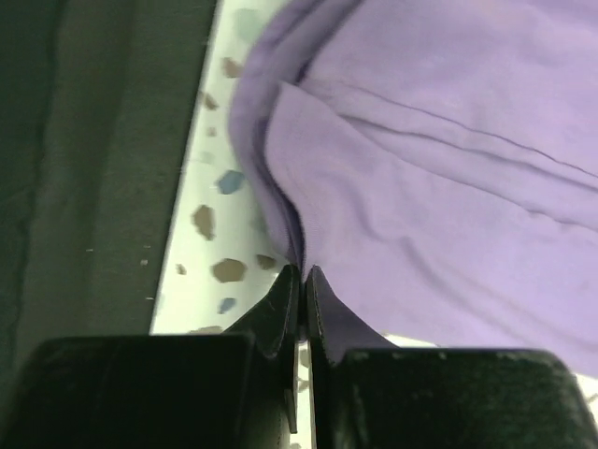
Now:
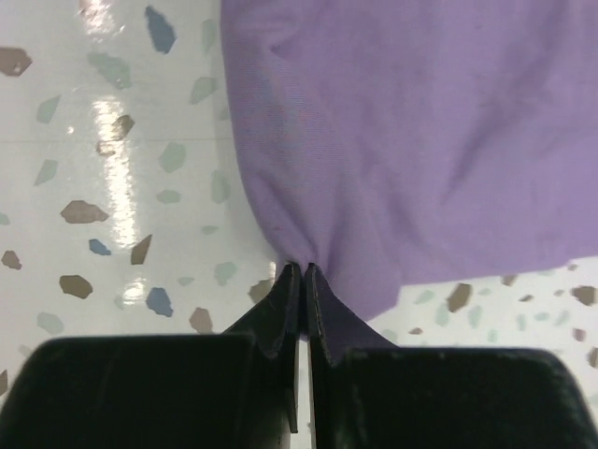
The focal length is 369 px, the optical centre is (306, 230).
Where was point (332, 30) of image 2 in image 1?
out of view
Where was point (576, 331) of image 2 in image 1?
out of view
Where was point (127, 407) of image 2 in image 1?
on the gripper
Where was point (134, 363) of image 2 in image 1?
on the gripper
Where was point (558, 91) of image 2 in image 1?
out of view
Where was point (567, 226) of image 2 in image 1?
out of view
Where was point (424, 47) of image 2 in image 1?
out of view
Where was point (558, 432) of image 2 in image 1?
on the gripper
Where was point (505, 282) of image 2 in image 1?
out of view
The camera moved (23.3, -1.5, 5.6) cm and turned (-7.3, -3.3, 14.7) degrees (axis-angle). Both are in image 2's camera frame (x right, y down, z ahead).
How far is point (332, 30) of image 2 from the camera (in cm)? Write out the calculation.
Same point in image 1: out of view, so can't triangulate
Depth by eye: about 17.3 cm
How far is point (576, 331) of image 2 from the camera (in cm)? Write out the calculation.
Same point in image 1: out of view, so can't triangulate
Depth by eye: about 26.8 cm
